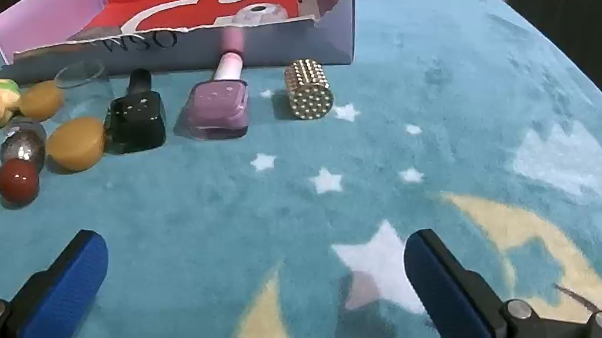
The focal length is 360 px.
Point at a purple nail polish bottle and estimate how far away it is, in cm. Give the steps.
Position in the image: (216, 113)
Endpoints: (190, 95), (248, 95)
Span in pixels = 248 - 190 = 58 px
True span: about 3.4 cm
Depth = focal length * true span / span in pixels = 360 * 3.4 / 58 = 21.1 cm
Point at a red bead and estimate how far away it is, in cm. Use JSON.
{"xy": [16, 179], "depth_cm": 16.4}
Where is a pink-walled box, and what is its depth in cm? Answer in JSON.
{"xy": [33, 33], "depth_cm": 31.8}
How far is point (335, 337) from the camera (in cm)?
11.0
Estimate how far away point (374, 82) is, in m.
0.237
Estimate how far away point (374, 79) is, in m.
0.240
